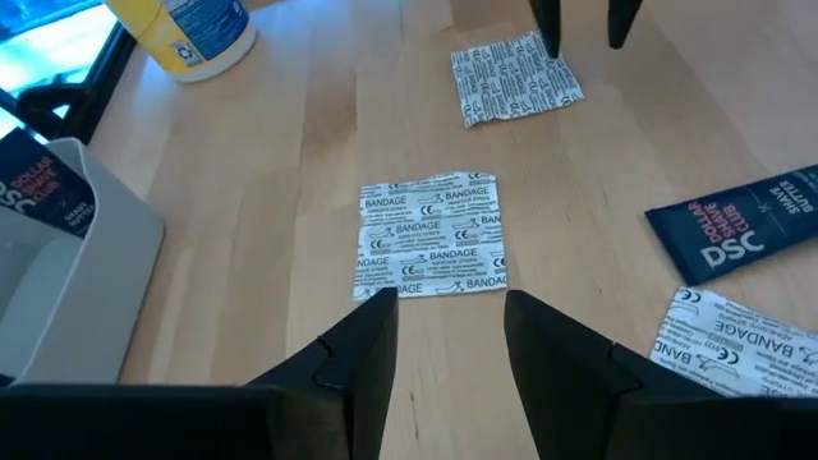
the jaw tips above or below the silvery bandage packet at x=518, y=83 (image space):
below
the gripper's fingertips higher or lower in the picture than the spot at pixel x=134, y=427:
higher
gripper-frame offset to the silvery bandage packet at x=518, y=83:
right 6.7 centimetres; up 5.6 centimetres; forward 22.9 centimetres
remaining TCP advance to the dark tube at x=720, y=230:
9.5 centimetres
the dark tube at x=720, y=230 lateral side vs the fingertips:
right
